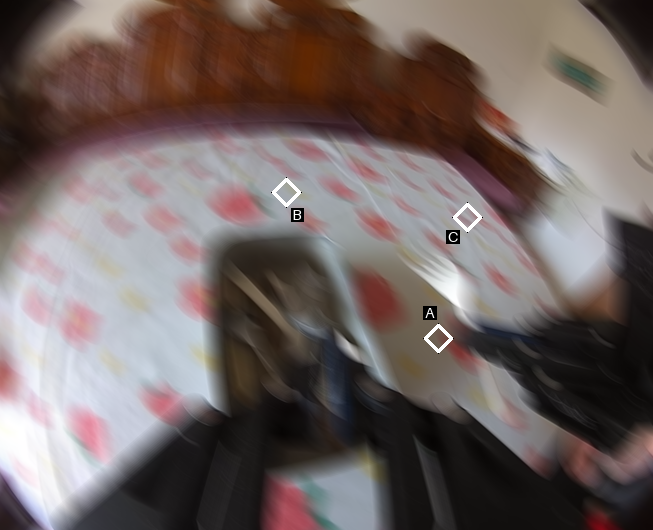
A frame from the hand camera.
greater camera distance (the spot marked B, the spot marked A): The spot marked B
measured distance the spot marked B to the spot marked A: 0.31 m
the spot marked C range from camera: 0.48 m
